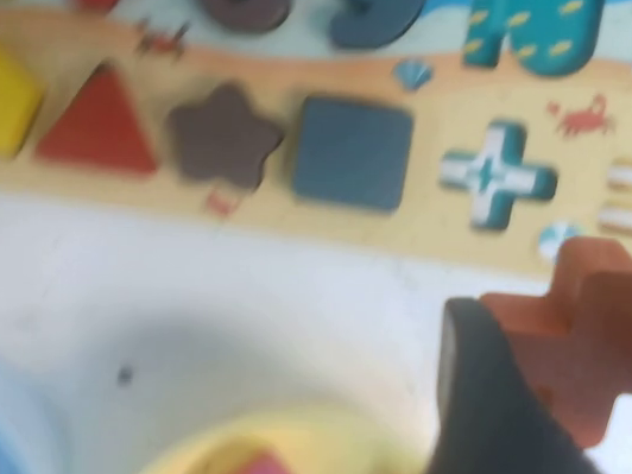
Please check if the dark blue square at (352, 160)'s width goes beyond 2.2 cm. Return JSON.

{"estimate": true}

